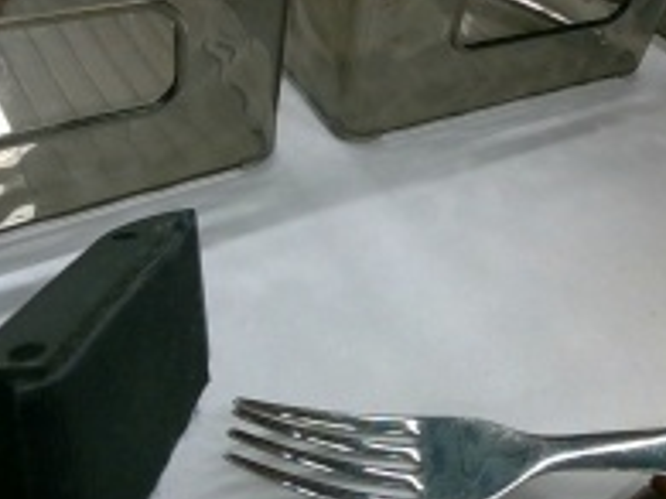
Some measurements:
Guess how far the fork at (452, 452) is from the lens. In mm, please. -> 168 mm
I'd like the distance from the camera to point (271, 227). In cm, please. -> 21.6 cm
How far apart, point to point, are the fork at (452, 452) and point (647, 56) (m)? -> 0.229 m
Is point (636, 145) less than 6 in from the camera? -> no
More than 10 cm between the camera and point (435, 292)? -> yes
